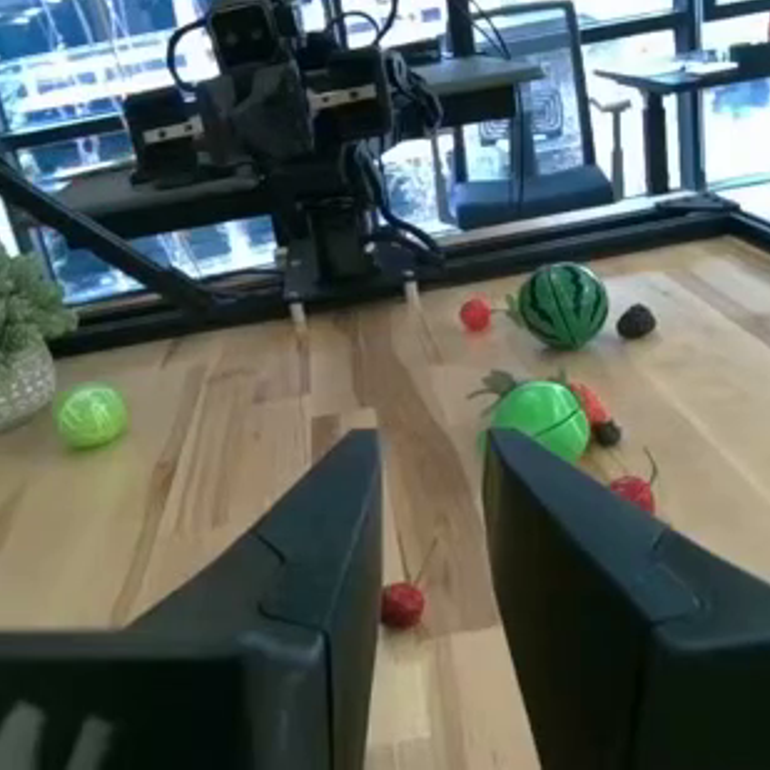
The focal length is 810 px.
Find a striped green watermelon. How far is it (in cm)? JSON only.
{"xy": [559, 307], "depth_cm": 57.1}
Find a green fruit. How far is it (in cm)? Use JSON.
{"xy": [93, 417], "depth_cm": 55.7}
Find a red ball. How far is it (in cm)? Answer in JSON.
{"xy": [404, 596], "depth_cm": 35.1}
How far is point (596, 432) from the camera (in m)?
0.458
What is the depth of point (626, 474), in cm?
41.7
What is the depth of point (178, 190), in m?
0.680
